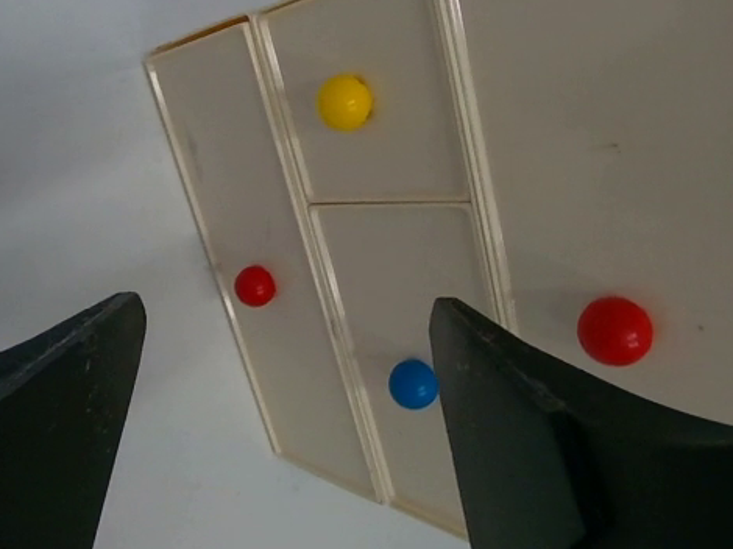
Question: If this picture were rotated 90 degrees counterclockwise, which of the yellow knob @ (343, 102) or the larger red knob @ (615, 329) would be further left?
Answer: the yellow knob

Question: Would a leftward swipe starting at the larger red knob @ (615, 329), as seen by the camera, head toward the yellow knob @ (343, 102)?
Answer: yes

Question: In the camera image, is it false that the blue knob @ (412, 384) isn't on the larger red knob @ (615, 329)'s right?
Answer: no

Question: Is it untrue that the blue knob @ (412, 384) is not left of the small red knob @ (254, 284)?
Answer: no

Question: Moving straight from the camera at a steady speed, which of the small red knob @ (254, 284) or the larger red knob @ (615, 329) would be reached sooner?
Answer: the larger red knob

